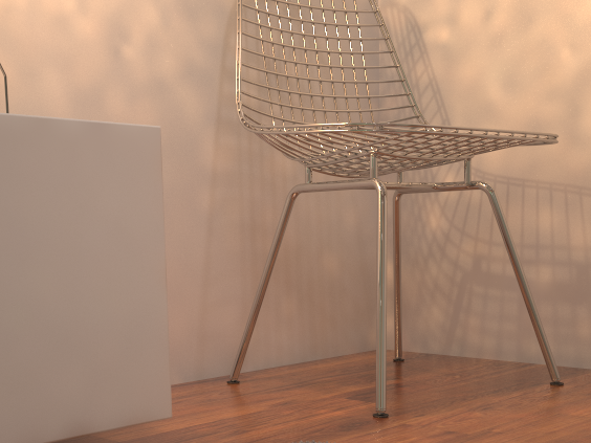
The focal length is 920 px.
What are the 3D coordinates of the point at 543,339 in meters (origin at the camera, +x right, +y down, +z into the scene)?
(0.47, 0.22, 1.73)

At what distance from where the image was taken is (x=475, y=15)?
2.13 metres

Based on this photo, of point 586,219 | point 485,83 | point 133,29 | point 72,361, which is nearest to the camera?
point 72,361

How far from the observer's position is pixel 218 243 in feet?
6.31

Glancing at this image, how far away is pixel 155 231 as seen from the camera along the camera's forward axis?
1.24 m

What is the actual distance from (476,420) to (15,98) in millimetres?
929

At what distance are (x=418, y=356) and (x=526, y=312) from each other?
28 cm

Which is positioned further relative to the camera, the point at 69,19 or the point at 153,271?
the point at 69,19

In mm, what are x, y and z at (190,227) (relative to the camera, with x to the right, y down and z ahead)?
(-210, 14, 1868)

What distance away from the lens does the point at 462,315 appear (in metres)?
2.14

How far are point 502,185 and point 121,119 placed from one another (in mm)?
848

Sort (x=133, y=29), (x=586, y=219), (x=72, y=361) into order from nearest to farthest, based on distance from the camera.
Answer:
(x=72, y=361)
(x=133, y=29)
(x=586, y=219)

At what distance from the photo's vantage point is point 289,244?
208 centimetres

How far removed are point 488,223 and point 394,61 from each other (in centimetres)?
41

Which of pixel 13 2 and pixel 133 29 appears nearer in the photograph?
pixel 13 2

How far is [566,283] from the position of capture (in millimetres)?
1964

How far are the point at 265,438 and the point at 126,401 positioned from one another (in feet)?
0.79

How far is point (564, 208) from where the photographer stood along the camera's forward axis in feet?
6.47

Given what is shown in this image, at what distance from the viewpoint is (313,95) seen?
6.41ft

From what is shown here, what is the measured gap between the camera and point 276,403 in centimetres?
160

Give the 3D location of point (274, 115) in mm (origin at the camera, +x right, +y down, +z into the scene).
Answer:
(-42, -203, 1858)

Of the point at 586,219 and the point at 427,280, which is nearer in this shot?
the point at 586,219

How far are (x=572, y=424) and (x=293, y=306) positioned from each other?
0.83 metres
